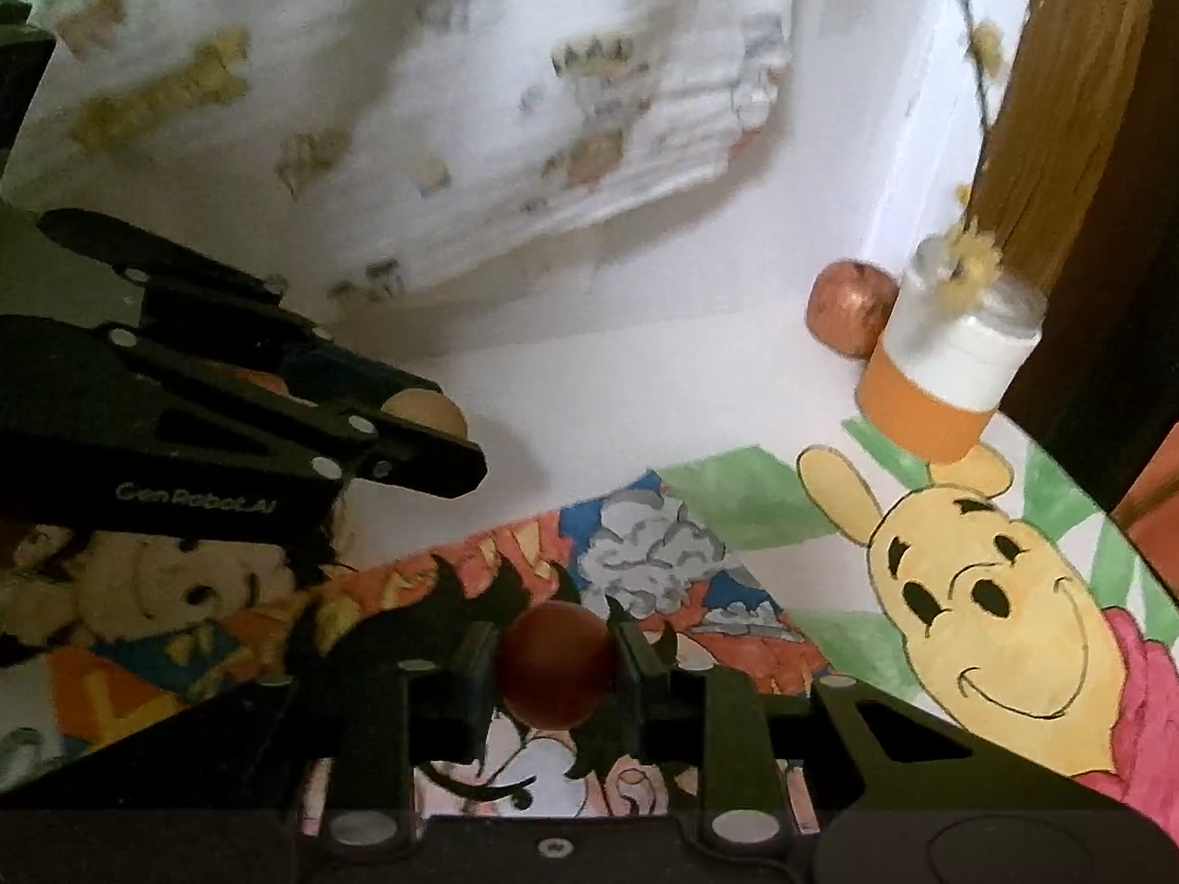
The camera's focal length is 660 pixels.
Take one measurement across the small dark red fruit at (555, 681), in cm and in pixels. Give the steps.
Real size ≈ 2.9 cm
Edge pixels: (555, 601), (555, 729)
Size in pixels = 729 - 601 = 128 px
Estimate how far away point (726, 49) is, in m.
0.25
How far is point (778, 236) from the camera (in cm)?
37.5
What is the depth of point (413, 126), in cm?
23.2
